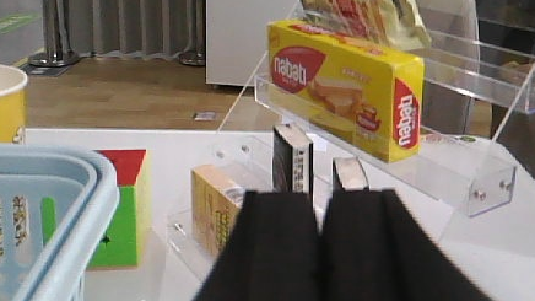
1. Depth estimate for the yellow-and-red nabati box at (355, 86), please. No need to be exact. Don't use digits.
twenty-one inches
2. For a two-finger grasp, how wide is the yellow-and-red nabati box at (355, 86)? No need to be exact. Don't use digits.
four inches
